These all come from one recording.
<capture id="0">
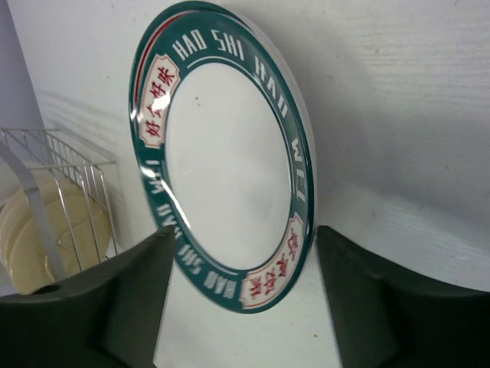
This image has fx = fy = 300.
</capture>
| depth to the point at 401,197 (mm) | 159 |
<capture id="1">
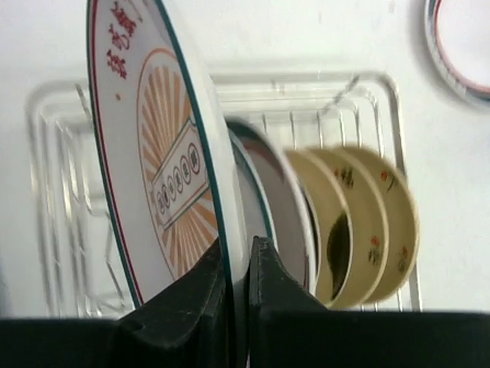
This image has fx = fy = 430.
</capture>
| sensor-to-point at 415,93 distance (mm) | 512 |
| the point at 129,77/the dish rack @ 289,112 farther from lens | dish rack @ 289,112 |
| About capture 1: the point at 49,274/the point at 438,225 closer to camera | point at 49,274 |
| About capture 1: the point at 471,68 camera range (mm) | 533 |
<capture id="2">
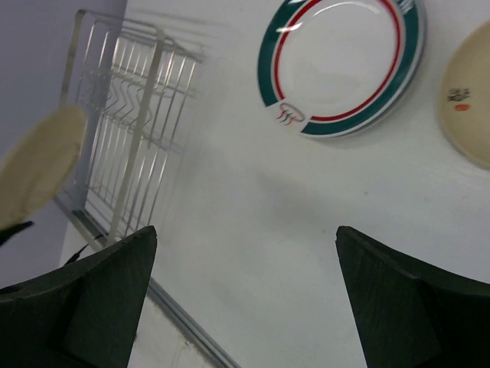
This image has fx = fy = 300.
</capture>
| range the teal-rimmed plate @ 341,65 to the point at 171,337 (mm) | 550 |
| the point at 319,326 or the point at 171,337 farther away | point at 171,337 |
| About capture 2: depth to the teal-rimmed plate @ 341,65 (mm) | 365 |
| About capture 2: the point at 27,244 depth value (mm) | 793 |
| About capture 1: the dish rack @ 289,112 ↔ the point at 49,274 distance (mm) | 290 |
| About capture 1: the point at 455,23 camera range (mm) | 529 |
